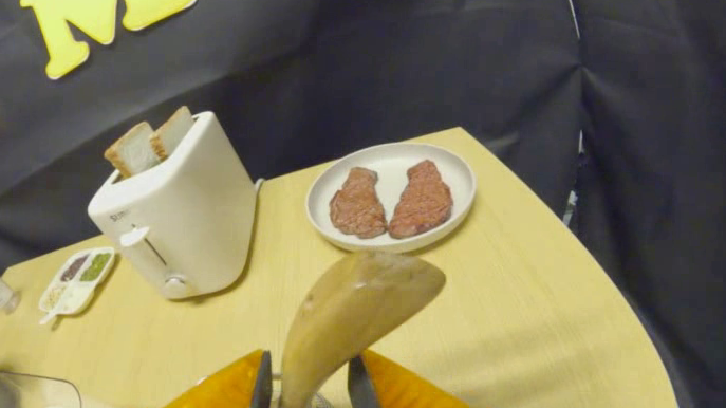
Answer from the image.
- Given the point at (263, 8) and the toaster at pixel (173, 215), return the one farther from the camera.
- The point at (263, 8)
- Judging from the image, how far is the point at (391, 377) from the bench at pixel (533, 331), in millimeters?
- ~167 mm
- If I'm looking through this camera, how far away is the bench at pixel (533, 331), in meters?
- ~0.222 m
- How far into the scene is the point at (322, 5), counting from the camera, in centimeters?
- ~49.1 cm
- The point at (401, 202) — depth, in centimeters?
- ~37.3 cm
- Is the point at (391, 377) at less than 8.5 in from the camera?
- Yes
